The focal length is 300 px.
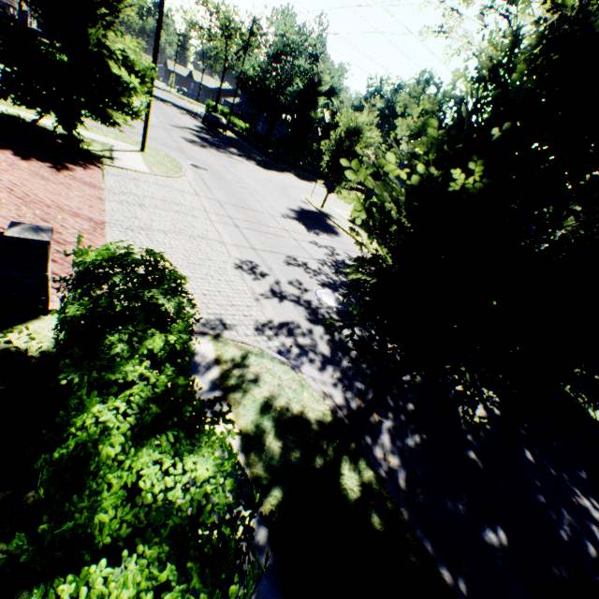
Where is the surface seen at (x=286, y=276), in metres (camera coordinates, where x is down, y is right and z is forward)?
(-0.74, -0.41, 9.61)

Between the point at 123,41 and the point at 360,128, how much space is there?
12920mm

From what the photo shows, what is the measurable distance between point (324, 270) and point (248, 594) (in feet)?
33.7

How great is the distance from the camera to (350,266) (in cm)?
364

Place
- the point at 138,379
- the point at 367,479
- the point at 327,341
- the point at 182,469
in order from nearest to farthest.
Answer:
the point at 182,469 → the point at 138,379 → the point at 367,479 → the point at 327,341

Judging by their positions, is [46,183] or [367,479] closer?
[367,479]

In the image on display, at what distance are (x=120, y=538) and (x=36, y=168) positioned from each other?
10755 millimetres

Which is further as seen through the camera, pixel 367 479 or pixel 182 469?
pixel 367 479

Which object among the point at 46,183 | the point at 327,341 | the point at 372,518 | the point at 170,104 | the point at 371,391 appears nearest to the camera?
the point at 372,518

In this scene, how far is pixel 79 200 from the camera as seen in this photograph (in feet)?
27.2

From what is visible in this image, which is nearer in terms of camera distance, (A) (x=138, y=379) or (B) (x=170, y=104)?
(A) (x=138, y=379)

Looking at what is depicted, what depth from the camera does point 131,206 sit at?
31.1 ft

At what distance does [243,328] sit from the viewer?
6.50 metres

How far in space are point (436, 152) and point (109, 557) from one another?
5332mm

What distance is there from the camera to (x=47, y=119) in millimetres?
13578

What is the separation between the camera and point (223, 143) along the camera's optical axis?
30.8m

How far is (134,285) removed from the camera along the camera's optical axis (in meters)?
3.92

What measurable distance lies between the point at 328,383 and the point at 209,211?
28.8 feet

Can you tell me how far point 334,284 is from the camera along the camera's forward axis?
34.7ft

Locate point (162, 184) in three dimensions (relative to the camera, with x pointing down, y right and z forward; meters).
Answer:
(-4.72, -5.64, 12.32)

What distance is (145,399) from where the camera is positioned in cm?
243

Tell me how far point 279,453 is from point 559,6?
526 cm

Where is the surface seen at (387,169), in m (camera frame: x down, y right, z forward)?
(-1.17, 0.80, 2.70)
